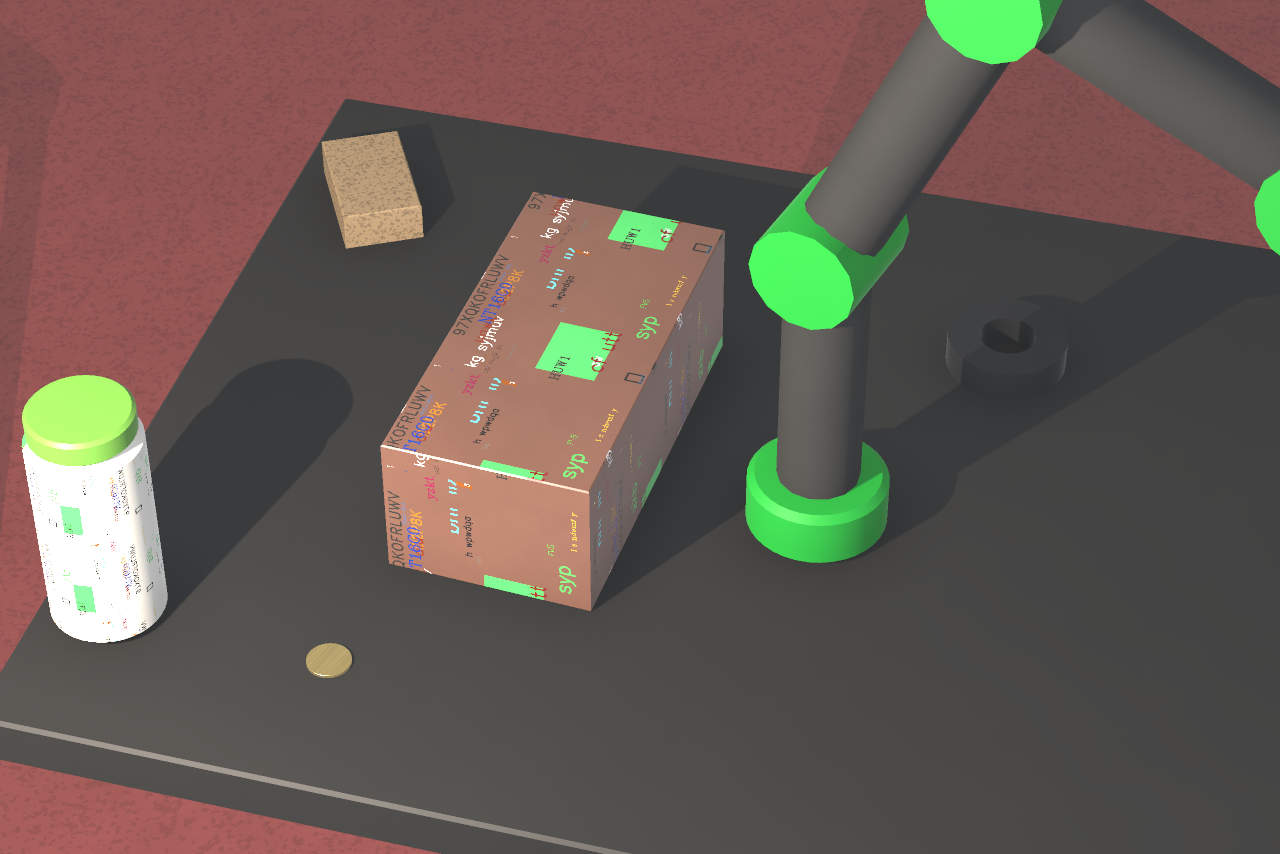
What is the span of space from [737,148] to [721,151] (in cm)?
1.8

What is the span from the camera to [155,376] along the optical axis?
10.161 ft

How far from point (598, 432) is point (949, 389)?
0.838ft

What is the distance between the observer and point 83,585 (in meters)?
1.612

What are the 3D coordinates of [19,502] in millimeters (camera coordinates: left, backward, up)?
(584, -2959, -71)

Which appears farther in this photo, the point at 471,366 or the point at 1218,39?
the point at 1218,39

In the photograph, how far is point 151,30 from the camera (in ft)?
11.657

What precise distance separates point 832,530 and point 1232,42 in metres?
2.005

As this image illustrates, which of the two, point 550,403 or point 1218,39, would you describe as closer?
point 550,403

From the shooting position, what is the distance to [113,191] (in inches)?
130.92

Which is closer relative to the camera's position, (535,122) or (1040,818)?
(1040,818)

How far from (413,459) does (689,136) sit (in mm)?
1804

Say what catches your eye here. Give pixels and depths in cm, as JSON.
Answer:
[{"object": "box", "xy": [555, 400], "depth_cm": 166.2}]

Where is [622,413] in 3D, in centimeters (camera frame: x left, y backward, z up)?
(0.9, -165.4, 0.7)

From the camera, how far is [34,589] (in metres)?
2.871

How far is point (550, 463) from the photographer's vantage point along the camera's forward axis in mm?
1625

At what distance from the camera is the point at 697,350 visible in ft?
5.813

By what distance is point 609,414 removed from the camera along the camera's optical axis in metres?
1.654
